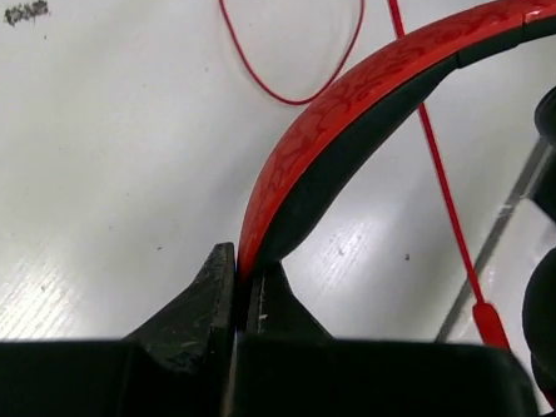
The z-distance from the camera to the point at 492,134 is 0.45 meters.
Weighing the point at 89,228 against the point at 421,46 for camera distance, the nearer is the point at 421,46.
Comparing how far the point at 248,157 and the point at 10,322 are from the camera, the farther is the point at 248,157.
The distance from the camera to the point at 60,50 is 0.32 meters.
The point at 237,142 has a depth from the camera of 0.36 meters.
